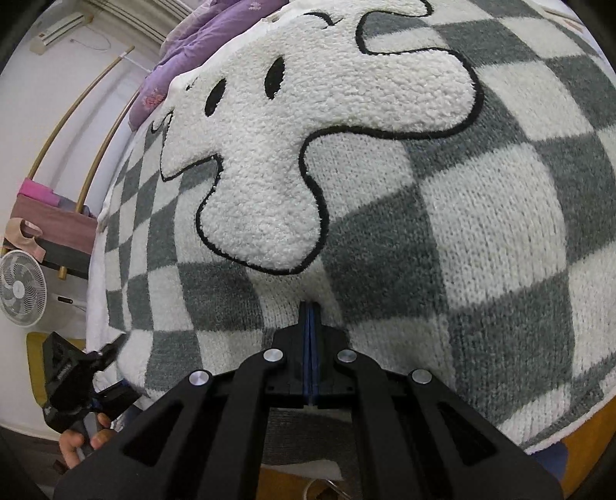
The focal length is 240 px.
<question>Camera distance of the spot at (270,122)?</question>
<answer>0.115 metres</answer>
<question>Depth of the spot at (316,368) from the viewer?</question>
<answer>0.074 metres</answer>
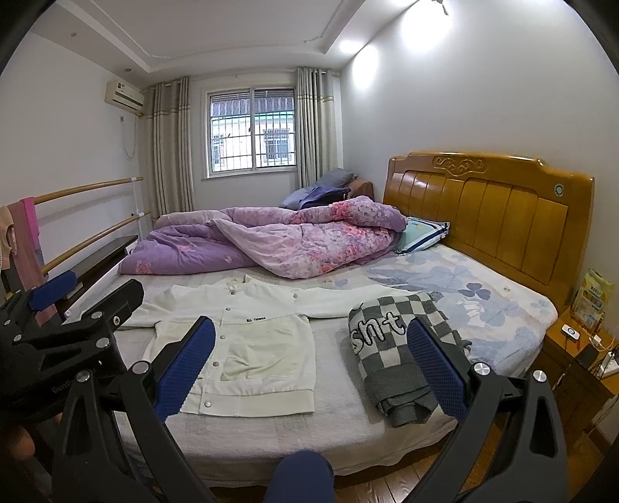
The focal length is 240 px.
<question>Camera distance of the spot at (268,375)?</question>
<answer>0.540 metres</answer>
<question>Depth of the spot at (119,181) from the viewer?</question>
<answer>2.033 metres</answer>
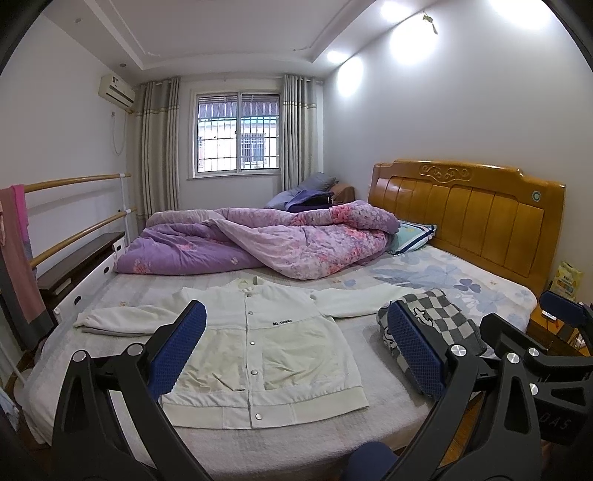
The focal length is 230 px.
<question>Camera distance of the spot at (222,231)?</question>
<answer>1.250 metres</answer>
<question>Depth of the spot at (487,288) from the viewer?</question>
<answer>0.799 metres</answer>
